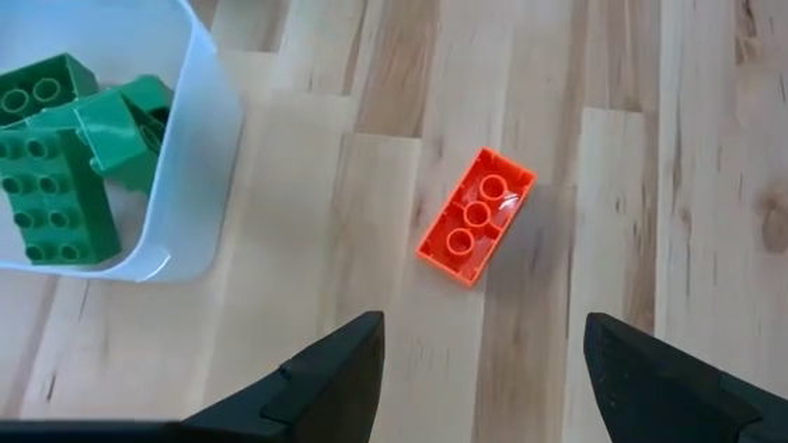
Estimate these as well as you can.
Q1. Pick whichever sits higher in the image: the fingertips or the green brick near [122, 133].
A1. The green brick near [122, 133].

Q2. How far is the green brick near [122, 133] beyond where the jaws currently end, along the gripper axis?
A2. 9.0 cm.

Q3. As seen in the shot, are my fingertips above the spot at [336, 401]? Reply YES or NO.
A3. YES.

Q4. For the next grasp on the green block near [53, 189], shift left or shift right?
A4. Left.

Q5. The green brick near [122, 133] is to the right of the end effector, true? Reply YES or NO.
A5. NO.

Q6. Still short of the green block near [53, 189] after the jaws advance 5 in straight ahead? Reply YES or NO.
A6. NO.

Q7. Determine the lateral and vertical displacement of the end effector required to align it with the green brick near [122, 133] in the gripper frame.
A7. Left: 14.3 cm, up: 4.0 cm.

